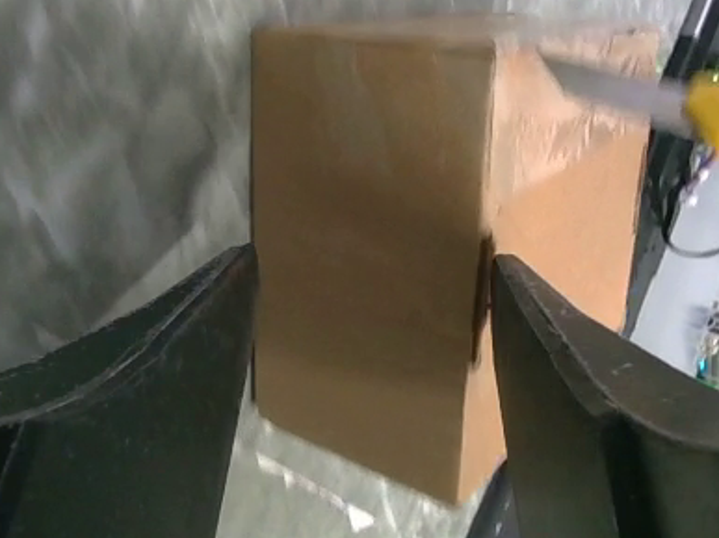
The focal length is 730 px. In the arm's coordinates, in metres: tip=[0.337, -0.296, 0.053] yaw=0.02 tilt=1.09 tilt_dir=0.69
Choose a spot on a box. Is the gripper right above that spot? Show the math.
Box: pixel (422, 149)
Where the gripper would land: (310, 249)
Gap right in the picture ≈ 0.004 m
Gap up in the picture ≈ 0.025 m
Picture right, in the arm's axes = (cos(yaw), sin(yaw)) = (cos(0.02), sin(0.02)) = (1.000, 0.020)
Picture up, in the arm's axes = (-sin(yaw), cos(yaw)) = (-0.020, 1.000)
Move = gap right × picture right + gap up × picture up = 0.004 × (1.000, 0.020) + 0.025 × (-0.020, 1.000) = (0.004, 0.025) m
Target = tip + move = (0.337, -0.296) + (0.004, 0.025) = (0.341, -0.271) m
Length of the move = √(0.004² + 0.025²) = 0.025 m
Lined up (within 0.02 m)? 0.025 ≥ 0.02, so no
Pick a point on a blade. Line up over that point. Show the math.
Blade: pixel (645, 97)
Where the gripper would land: (310, 249)
Gap right in the picture ≈ 0.026 m
Gap up in the picture ≈ 0.035 m
Picture right, in the arm's axes = (cos(yaw), sin(yaw)) = (cos(0.02), sin(0.02)) = (1.000, 0.020)
Picture up, in the arm's axes = (-sin(yaw), cos(yaw)) = (-0.020, 1.000)
Move = gap right × picture right + gap up × picture up = 0.026 × (1.000, 0.020) + 0.035 × (-0.020, 1.000) = (0.025, 0.036) m
Target = tip + move = (0.337, -0.296) + (0.025, 0.036) = (0.362, -0.260) m
Length of the move = √(0.025² + 0.036²) = 0.044 m
Lined up before the move (within 0.02 m)? 0.044 ≥ 0.02, so no
